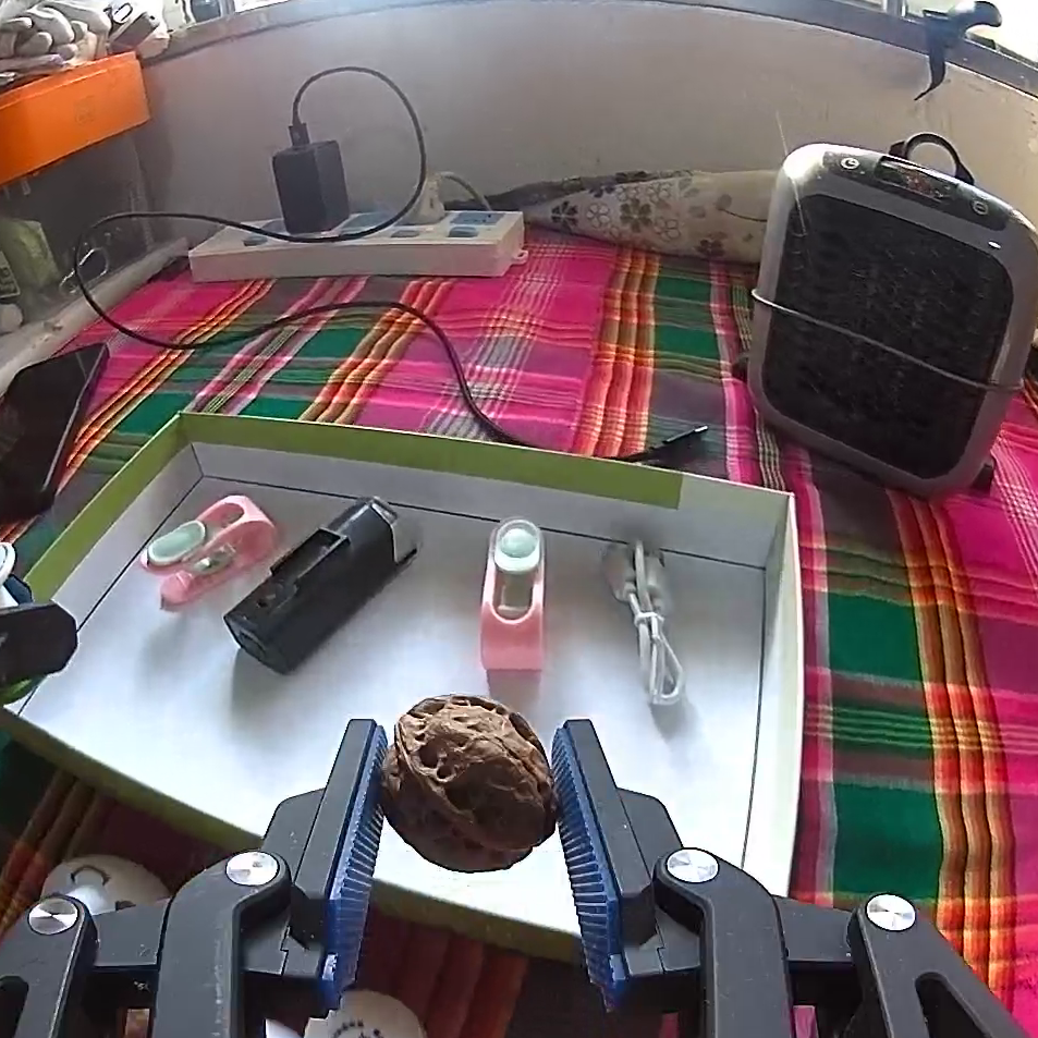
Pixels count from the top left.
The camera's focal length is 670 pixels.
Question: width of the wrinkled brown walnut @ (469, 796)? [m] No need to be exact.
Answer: 0.03 m

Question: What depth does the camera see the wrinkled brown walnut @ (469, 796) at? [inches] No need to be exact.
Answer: About 4 in.

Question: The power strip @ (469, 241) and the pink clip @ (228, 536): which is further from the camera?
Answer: It would be the power strip.

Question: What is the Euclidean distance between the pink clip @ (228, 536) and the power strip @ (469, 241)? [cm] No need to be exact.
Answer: 28 cm

